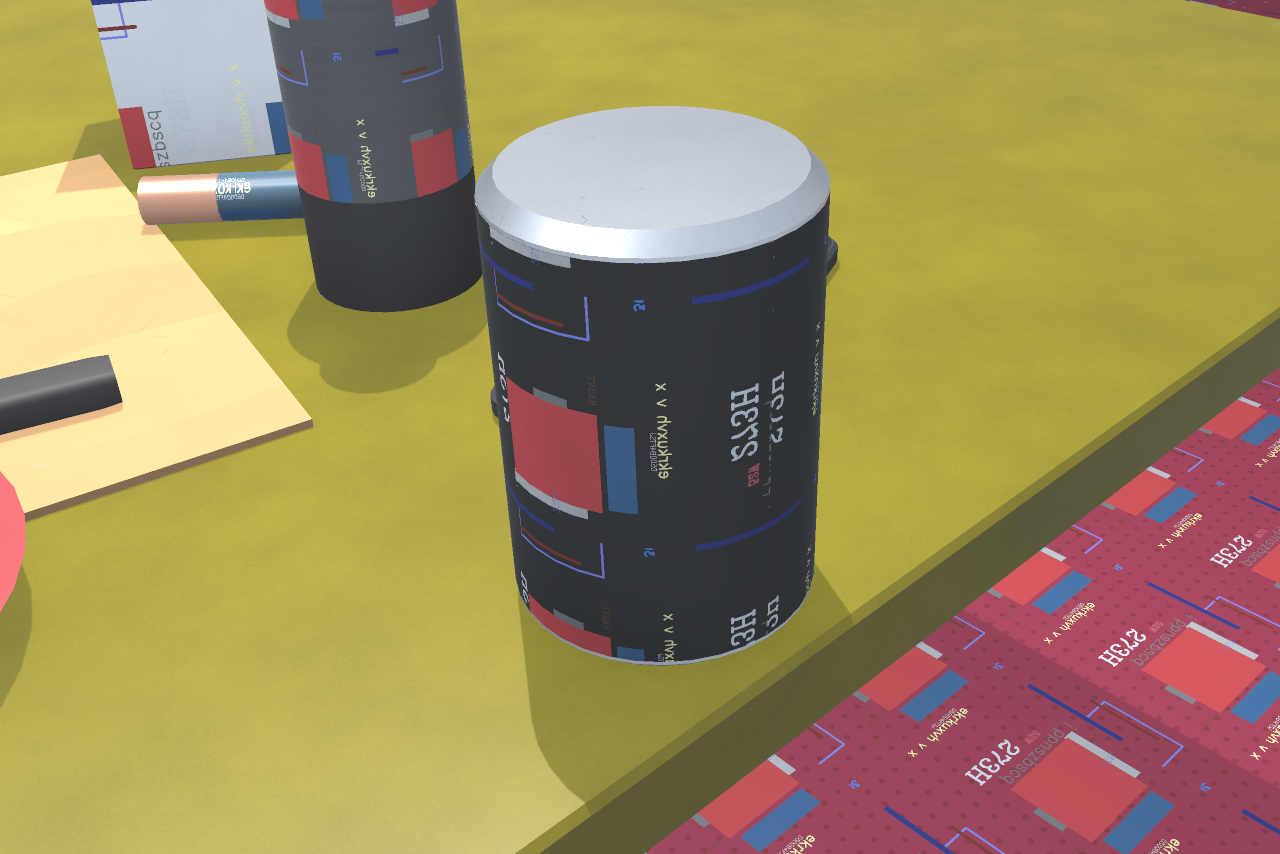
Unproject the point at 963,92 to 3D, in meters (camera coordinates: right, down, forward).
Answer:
(0.148, -0.153, 0.627)

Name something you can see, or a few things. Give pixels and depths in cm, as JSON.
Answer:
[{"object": "battery", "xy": [219, 197], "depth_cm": 51.6}]

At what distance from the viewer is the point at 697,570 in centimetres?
29.7

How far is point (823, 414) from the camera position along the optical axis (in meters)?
0.404

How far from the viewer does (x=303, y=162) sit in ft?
1.472

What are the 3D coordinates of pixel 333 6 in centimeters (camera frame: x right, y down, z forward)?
(-9.2, -12.6, 41.1)

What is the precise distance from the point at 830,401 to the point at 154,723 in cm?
20.8

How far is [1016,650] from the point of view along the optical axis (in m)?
1.267

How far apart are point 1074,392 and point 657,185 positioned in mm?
189

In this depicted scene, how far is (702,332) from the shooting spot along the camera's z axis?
10.46 inches

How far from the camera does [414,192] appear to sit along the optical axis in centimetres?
44.7

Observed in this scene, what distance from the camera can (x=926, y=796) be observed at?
1.125m

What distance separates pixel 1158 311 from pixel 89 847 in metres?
0.351

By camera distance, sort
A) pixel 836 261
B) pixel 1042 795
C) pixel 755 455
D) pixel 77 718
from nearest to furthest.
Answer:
pixel 755 455, pixel 77 718, pixel 836 261, pixel 1042 795

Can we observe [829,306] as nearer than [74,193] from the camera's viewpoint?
Yes

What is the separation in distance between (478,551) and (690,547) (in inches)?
3.21

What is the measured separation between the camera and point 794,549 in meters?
0.312

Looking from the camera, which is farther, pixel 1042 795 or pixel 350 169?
pixel 1042 795
